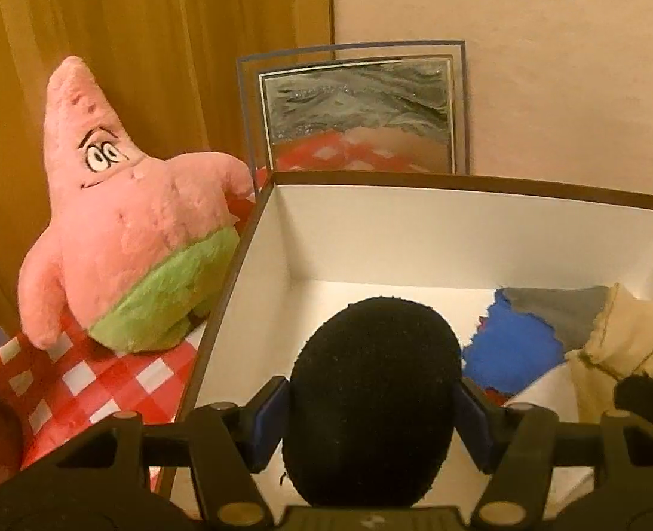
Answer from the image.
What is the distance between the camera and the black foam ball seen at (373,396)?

12 cm

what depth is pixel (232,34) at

43 cm

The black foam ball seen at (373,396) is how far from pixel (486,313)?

27 cm

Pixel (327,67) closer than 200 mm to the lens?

no

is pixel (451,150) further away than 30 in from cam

no

